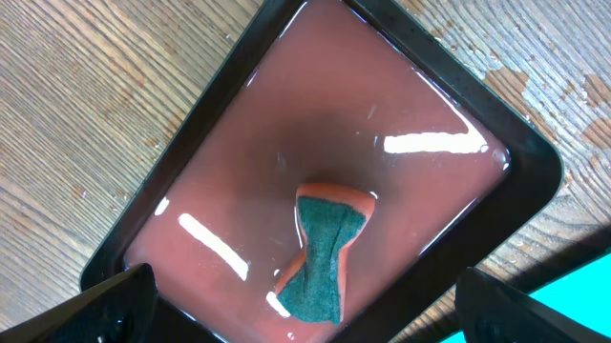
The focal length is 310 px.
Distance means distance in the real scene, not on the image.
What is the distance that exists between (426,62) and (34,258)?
337mm

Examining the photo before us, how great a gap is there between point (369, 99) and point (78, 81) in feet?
0.663

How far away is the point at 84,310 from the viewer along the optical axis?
0.065m

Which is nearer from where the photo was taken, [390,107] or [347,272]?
[390,107]

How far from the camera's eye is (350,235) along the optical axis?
19.5 cm

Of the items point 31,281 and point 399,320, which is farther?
point 31,281

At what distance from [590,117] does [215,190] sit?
0.252m

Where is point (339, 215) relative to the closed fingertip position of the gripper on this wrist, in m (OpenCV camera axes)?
(0.021, -0.007, 0.096)

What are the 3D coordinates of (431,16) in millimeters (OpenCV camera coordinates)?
(76, -95, 187)

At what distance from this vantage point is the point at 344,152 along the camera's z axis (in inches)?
8.23

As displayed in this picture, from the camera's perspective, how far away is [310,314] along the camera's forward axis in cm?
21.3

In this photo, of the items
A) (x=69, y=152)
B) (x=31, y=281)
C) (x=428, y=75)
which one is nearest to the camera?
(x=428, y=75)

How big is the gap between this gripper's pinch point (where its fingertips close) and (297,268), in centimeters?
12.1

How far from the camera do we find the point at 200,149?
0.214 m

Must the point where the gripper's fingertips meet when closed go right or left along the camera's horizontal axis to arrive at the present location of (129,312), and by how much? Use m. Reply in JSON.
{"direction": "left", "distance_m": 0.046}

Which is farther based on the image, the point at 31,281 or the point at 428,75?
the point at 31,281

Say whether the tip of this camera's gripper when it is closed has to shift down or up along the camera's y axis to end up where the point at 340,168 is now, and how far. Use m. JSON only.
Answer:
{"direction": "up", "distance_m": 0.037}

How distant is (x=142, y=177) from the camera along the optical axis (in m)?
0.231

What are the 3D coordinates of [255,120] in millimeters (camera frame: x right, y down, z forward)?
(-34, -35, 207)

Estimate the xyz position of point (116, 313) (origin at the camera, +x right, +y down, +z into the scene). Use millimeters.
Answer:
(-47, 35, 77)

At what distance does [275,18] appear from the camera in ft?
0.600

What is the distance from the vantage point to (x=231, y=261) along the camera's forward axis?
0.237 metres

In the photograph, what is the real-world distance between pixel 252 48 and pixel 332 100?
0.059m

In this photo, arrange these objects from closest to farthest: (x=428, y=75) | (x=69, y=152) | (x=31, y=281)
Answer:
(x=428, y=75) < (x=69, y=152) < (x=31, y=281)

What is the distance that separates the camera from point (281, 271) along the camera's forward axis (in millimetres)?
236

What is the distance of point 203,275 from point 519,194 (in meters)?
0.227

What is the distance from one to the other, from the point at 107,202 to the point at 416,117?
0.236m
